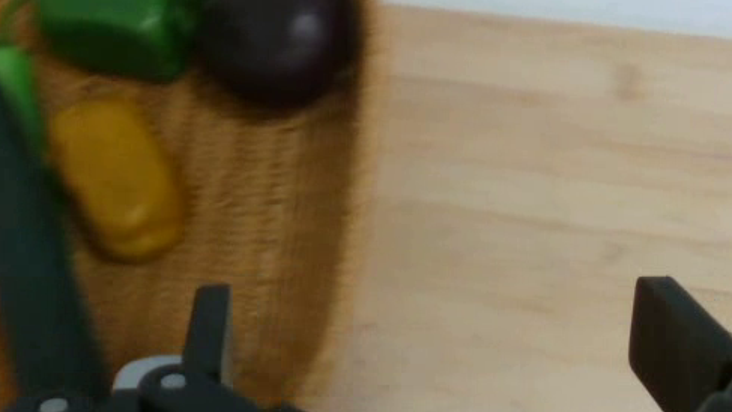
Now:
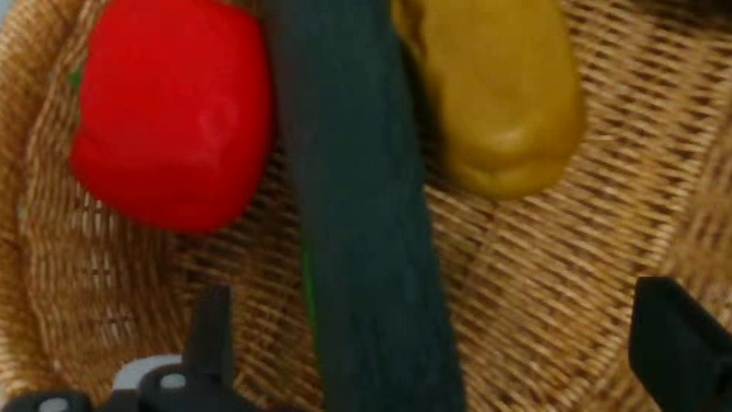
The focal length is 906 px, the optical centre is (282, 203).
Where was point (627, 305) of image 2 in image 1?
[252, 309]
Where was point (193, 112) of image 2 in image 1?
out of view
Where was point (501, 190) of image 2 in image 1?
[139, 252]
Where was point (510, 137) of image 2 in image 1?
[133, 216]
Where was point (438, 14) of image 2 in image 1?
[73, 149]
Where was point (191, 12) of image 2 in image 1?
out of view
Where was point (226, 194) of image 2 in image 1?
out of view
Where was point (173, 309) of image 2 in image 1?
out of view
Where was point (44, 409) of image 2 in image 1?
on the gripper
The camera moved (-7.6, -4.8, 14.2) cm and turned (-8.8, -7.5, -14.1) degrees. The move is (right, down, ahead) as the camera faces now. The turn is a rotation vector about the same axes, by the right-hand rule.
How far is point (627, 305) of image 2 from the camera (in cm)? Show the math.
In image 1: (252, 309)
Lens distortion: small
With the camera's turn undone = (252, 309) rotated by (8.8, 7.5, 14.1) degrees = (362, 175)
Disparity in x = 362 - 627 = -265 px
Pixels from centre = 362 - 282 = 80 px
Depth = (focal length * move right - pixels from centre * move ahead) / disparity = (906 * (-7.6) - 80 * 14.2) / (-265) = (-6885.6 - 1136) / (-265) = -8021.6 / (-265) = 30.3 cm
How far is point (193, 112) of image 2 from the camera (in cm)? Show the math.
In image 1: out of view, so can't triangulate
Depth by eye ~ 27.4 cm
